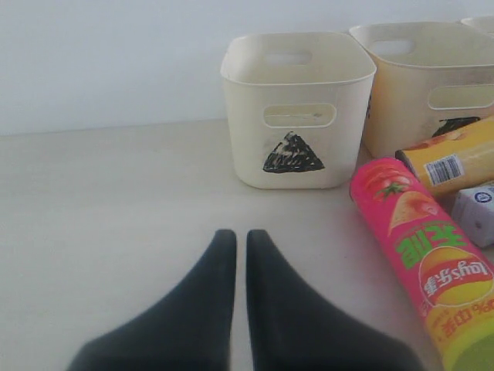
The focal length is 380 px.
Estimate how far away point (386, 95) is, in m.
0.46
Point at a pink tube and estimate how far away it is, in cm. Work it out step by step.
Location: (421, 247)
Edges: (401, 282), (471, 244)
Size in pixels = sqrt((471 - 401)**2 + (282 - 244)**2) = 80 px
Actual size ~ 6.0 cm
Depth = focal length * actual size / size in pixels = 380 * 6.0 / 80 = 28.5 cm
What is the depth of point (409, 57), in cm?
64.4
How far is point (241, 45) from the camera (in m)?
0.57
